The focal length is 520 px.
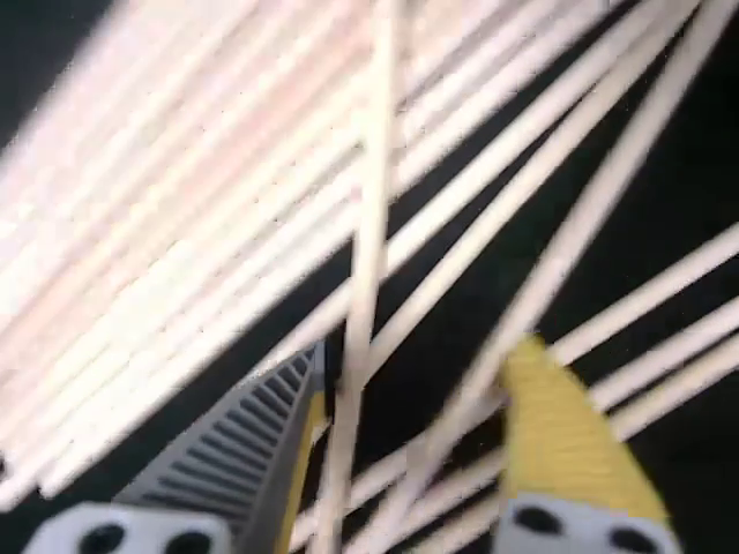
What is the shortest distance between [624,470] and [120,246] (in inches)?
4.65

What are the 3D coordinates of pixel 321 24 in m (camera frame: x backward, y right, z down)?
(-0.115, -0.010, -0.055)

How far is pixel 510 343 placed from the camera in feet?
0.41

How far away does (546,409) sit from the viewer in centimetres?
10.2

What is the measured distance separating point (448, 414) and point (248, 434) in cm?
5.5

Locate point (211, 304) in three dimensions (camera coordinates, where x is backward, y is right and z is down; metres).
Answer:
(-0.132, -0.039, 0.007)

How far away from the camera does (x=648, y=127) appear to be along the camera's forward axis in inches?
4.54

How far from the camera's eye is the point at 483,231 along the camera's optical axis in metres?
0.12

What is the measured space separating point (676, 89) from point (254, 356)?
4.57 inches

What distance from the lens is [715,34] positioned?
0.361 ft

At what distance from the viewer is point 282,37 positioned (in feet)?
0.38

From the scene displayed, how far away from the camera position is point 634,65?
114 millimetres

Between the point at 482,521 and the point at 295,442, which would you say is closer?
the point at 295,442

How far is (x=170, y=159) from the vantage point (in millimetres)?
123

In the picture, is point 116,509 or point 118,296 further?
point 118,296

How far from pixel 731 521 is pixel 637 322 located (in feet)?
0.21

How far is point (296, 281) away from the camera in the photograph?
0.13m

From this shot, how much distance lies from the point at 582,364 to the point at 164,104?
118mm

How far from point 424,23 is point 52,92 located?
0.09 m

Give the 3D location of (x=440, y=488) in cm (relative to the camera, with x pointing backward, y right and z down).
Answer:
(-13.9, 1.9, 5.7)

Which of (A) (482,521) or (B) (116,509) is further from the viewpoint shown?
(A) (482,521)
